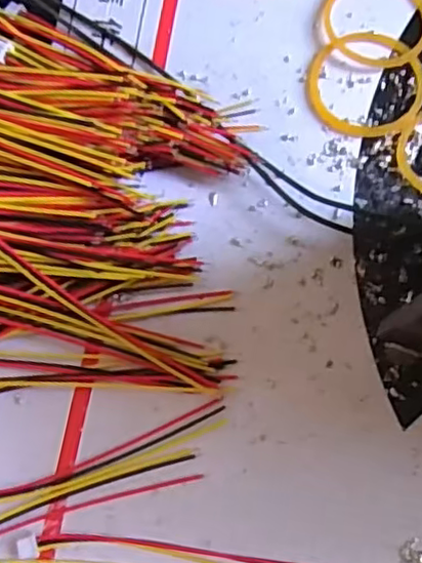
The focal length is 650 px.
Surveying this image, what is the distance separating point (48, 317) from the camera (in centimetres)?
16.4

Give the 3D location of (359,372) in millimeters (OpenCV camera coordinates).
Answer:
(37, 23, 159)

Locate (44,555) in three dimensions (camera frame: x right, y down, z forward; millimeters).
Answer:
(-39, 64, 153)

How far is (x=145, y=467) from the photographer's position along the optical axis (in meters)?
0.158

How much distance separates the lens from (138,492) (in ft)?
0.514

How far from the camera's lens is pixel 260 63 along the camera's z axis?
0.590 ft

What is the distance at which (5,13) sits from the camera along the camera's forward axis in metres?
0.188

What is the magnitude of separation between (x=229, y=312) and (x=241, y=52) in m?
0.073

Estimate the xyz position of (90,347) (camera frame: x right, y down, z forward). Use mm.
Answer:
(-30, 17, 166)

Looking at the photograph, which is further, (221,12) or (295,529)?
(221,12)

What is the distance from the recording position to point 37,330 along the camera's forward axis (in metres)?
0.165

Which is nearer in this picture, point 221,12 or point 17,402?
point 17,402

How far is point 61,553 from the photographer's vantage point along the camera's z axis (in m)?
0.154

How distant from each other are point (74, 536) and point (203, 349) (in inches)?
2.09

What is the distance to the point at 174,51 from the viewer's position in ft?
0.600

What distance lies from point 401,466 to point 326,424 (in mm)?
20

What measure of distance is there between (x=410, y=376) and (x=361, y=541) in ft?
0.133

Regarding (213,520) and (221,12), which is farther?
(221,12)

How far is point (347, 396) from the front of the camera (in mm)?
158

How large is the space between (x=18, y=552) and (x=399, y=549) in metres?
0.088

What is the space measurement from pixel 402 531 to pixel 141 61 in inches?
5.51
